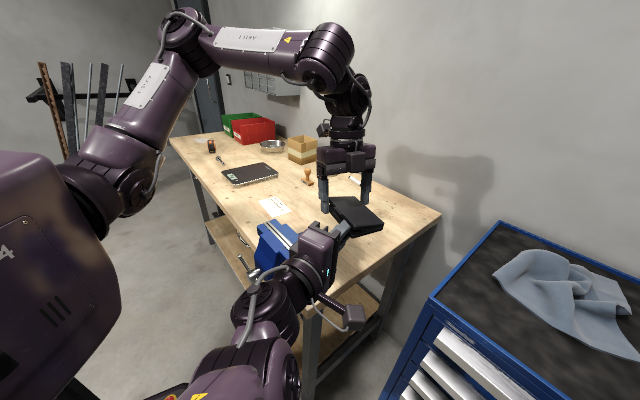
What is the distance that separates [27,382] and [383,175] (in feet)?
3.415

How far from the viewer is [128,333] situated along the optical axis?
4.185ft

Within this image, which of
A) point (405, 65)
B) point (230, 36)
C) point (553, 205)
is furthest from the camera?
point (405, 65)

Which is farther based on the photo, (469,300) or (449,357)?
(469,300)

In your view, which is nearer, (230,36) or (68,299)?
(68,299)

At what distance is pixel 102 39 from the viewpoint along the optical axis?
96.36 inches

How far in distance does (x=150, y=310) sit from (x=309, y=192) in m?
1.318

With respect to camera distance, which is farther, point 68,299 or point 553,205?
point 553,205

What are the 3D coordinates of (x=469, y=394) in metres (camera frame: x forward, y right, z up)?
(0.438, 0.291, -0.379)

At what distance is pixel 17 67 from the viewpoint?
2187 mm

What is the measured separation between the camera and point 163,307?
1417 mm

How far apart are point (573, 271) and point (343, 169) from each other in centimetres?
58.0

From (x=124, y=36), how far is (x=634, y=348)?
13.419 feet

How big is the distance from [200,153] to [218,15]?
1.365 m

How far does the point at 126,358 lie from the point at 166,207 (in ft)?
4.925

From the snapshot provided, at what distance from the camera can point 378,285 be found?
1.285m

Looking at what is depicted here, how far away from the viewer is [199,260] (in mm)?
1756

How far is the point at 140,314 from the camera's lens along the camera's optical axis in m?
1.371

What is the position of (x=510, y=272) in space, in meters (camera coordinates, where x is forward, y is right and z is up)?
(0.510, 0.433, -0.165)

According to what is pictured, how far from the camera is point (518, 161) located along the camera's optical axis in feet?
2.120

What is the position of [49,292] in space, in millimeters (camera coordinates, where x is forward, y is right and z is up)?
(259, -312, -107)

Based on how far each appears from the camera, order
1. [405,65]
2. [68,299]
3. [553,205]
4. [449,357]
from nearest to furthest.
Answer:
[68,299], [449,357], [553,205], [405,65]

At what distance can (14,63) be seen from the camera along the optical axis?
2.166m
